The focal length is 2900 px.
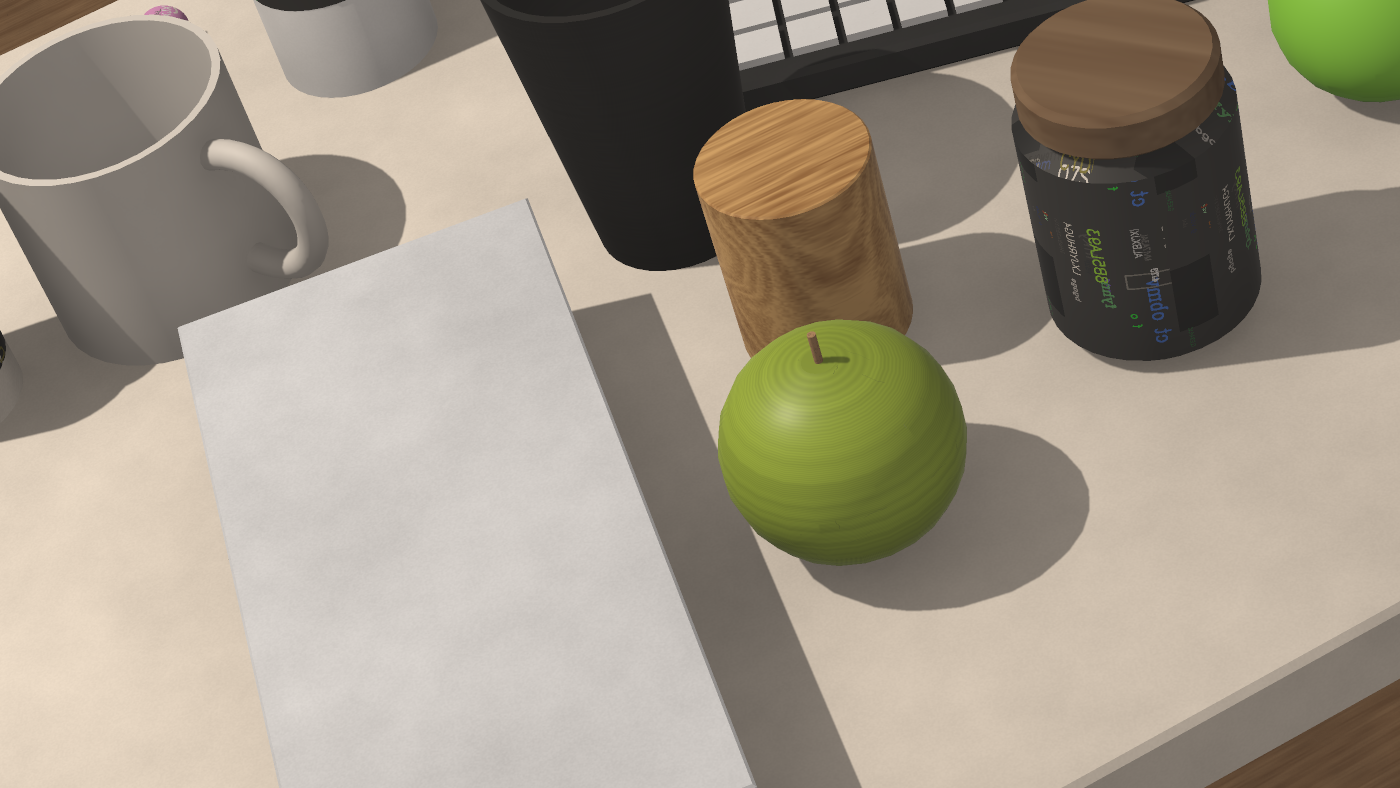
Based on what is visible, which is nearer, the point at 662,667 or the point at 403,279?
the point at 662,667

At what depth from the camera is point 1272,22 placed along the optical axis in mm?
912

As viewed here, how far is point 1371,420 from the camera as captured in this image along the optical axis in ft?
2.711

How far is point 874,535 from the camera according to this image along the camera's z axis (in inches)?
31.51

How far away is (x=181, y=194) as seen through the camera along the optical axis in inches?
36.76

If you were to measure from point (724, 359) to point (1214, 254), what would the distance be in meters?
0.161

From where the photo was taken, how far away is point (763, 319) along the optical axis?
0.878m

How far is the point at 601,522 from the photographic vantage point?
798 millimetres

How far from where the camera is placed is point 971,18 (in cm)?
97.9

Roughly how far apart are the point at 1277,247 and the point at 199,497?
345mm

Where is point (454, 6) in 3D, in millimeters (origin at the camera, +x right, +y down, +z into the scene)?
(-91, -144, 1081)

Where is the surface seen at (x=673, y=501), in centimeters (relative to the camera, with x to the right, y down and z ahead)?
(-0.8, 3.2, 86.9)

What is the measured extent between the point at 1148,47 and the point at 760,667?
205 millimetres

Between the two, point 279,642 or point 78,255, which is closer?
point 279,642

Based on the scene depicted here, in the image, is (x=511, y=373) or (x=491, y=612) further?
(x=511, y=373)

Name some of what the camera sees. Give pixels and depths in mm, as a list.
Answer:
- cylinder [801,221]: 846 mm

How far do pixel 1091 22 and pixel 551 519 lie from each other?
210 mm

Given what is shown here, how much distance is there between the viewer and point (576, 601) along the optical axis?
0.779m
